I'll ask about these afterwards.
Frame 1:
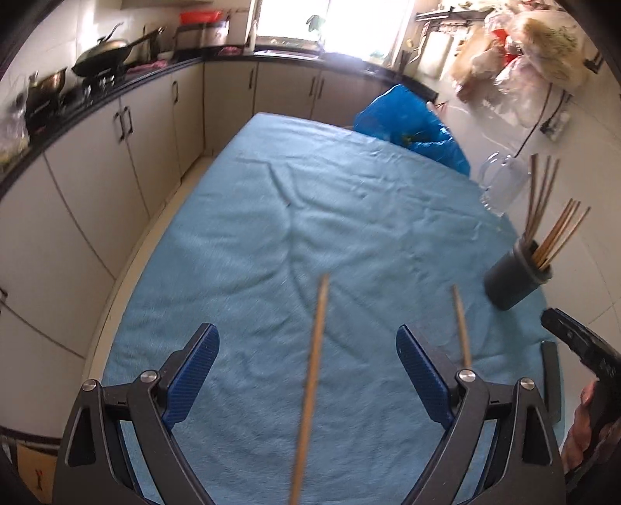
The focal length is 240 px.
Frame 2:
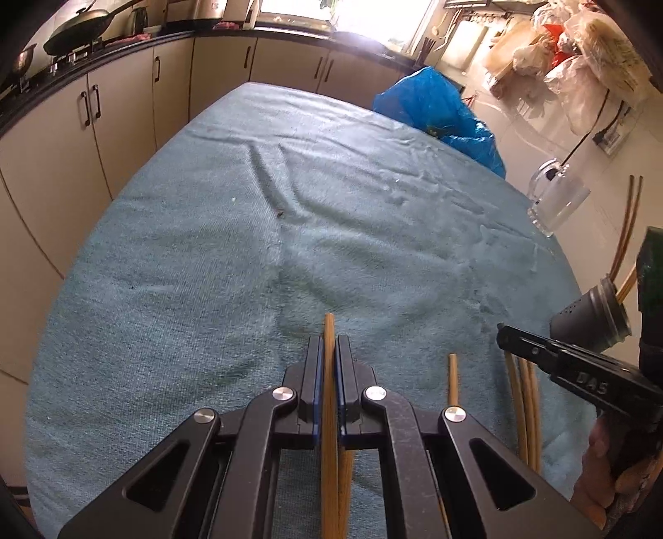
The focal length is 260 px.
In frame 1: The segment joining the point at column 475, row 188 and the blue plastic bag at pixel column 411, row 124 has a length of 0.35 m.
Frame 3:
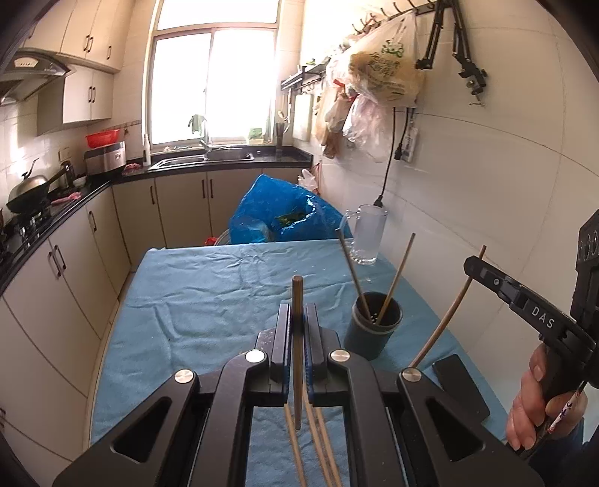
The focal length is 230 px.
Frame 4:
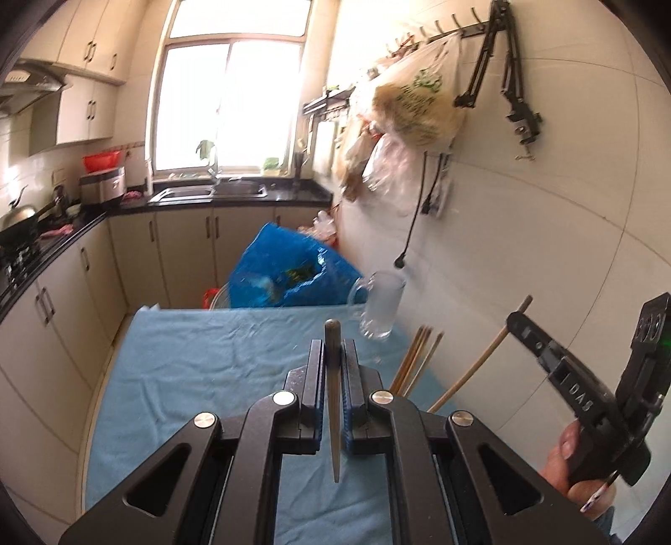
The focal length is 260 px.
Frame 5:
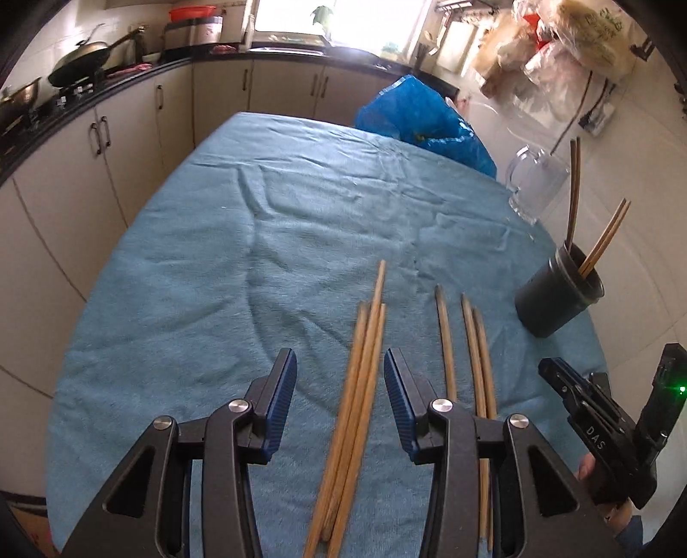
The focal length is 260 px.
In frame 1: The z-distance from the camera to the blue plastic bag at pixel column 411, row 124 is 0.70 m.
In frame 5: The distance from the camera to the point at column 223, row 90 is 1.03 m.
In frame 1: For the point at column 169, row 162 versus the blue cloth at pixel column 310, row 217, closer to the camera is the blue cloth at pixel column 310, row 217.
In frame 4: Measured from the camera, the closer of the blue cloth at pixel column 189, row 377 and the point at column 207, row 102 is the blue cloth at pixel column 189, row 377.
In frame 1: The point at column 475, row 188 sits 0.52 m from the camera.
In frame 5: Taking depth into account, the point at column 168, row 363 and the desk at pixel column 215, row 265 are 0.09 m apart.
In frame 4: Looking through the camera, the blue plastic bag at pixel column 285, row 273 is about 0.94 m away.
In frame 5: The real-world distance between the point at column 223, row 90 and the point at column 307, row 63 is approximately 0.48 m.
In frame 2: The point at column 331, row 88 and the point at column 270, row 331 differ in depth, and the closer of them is the point at column 270, row 331.
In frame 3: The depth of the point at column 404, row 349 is 0.38 m.
